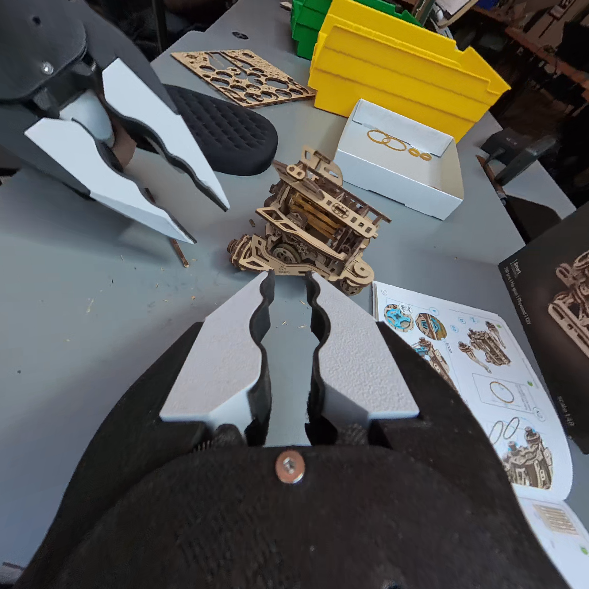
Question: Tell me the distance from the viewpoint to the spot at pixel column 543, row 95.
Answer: 275.3 centimeters

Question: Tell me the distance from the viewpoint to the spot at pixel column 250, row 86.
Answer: 40.5 centimeters

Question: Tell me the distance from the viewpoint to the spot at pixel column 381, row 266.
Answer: 26.1 centimeters

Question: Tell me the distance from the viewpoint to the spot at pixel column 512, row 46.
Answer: 231.4 centimeters

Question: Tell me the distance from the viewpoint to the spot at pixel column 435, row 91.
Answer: 38.1 centimeters

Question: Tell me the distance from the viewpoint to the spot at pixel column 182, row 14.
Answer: 69.5 centimeters

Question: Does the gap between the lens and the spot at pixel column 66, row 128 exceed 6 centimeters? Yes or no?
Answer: yes

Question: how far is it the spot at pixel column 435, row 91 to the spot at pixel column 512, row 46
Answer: 333.1 centimeters

